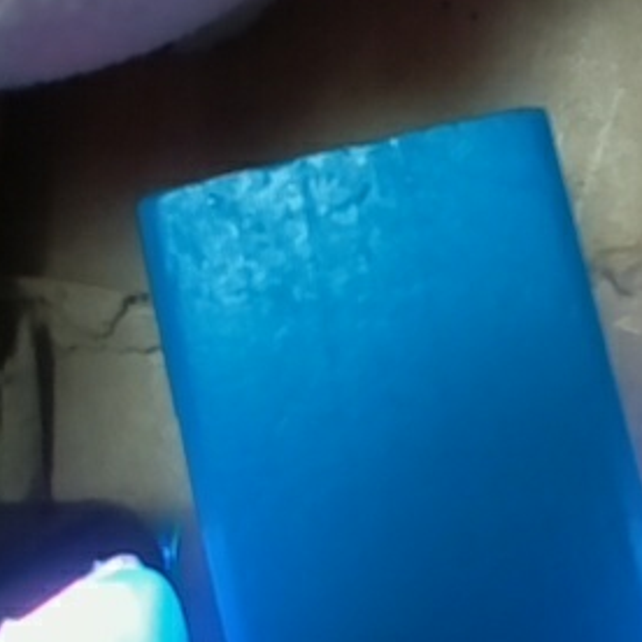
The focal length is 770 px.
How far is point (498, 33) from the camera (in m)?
0.068
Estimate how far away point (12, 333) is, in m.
0.067
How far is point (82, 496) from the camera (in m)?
0.066
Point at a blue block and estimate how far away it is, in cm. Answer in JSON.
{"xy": [447, 603], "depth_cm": 4.9}
